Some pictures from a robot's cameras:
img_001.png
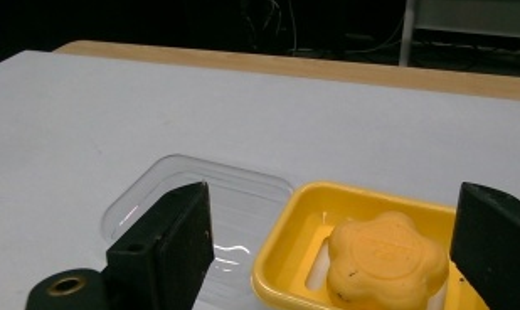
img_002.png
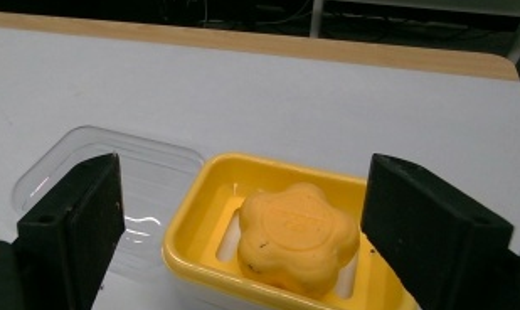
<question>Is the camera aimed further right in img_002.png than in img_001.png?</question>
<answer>yes</answer>
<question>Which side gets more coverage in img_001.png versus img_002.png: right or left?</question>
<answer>left</answer>
